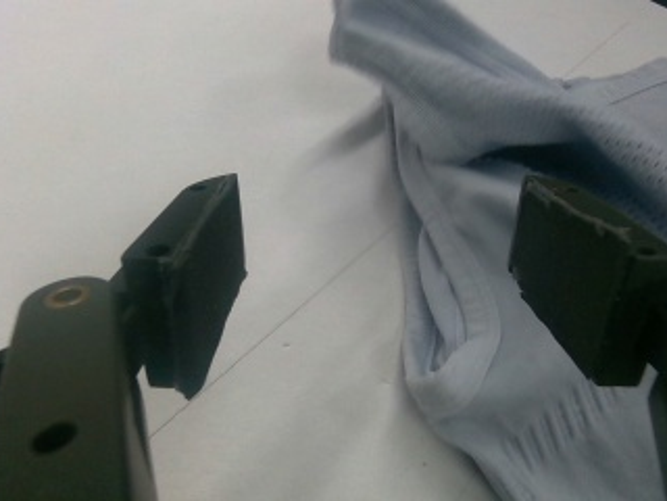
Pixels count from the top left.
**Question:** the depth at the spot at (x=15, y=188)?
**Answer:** ~8.1in

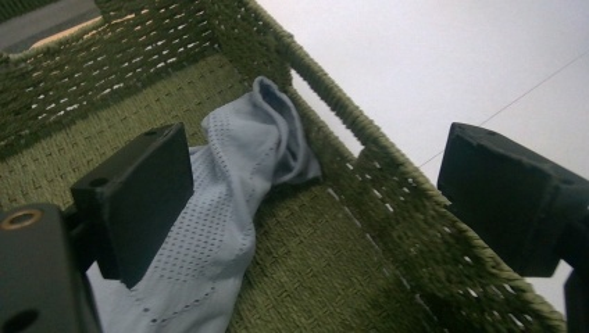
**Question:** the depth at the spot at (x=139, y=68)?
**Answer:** ~12.1in

